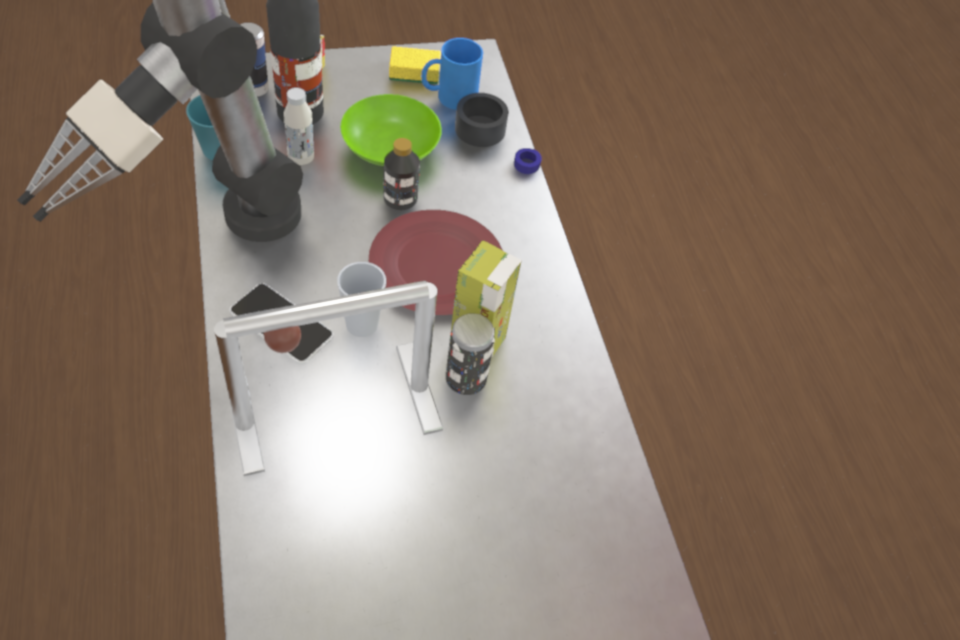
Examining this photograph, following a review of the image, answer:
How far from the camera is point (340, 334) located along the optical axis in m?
1.488

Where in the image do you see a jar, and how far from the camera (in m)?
(469, 354), 1.351 m

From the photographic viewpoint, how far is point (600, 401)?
4.789 feet

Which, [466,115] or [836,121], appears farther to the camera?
[836,121]

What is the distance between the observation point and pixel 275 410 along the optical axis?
139.6cm

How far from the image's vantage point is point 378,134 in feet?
5.772

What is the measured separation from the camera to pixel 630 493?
137.0 cm

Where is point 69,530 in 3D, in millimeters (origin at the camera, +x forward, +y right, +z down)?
(2175, -947, 485)

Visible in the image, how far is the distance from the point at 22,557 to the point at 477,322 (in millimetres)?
1388

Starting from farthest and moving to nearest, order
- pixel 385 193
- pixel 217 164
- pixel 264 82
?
pixel 264 82, pixel 385 193, pixel 217 164

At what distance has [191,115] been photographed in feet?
5.381

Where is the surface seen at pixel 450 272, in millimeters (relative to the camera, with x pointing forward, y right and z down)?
(1579, -49, -80)

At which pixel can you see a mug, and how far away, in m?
[456, 74], 1.759 m

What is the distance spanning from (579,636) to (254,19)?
273.3 centimetres

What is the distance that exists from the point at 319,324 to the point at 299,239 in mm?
188

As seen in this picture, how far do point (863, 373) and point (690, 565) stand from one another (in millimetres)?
826

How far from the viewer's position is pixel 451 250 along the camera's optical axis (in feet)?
5.275

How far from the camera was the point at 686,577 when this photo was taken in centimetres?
130.2

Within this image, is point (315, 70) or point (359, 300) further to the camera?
point (315, 70)
